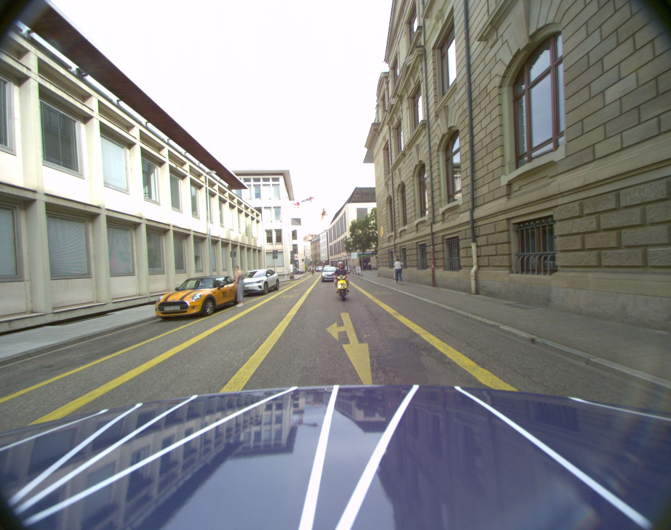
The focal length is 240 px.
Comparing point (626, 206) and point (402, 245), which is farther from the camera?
point (402, 245)

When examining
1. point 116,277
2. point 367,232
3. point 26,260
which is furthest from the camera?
point 367,232

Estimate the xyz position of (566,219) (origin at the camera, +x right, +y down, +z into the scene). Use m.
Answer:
(5.54, -1.15, 5.69)

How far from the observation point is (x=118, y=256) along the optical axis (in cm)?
1023

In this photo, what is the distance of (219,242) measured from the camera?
18.8 metres

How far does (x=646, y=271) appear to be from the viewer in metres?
4.34

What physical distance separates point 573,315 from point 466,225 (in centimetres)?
504

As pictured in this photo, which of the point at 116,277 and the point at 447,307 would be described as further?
the point at 116,277

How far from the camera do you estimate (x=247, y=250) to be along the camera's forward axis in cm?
2473

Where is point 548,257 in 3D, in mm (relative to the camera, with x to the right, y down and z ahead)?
(5964, -293, 6629)

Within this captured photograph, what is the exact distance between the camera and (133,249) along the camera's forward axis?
10912 mm

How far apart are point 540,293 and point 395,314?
3.97 metres

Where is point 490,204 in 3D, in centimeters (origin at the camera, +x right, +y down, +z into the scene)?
(549, -223, 840)

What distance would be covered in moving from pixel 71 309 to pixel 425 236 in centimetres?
1572

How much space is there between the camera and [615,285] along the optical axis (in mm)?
4743

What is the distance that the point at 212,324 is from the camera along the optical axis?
7.63 metres

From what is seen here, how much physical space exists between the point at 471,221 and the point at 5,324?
1493cm

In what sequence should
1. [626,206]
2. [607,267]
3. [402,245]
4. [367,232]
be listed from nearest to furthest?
[626,206], [607,267], [402,245], [367,232]

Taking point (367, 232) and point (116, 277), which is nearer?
point (116, 277)

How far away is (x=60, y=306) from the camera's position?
788 cm

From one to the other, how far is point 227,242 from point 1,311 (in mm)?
14063

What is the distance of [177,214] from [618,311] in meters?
18.4

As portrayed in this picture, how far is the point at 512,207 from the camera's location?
7.22 meters
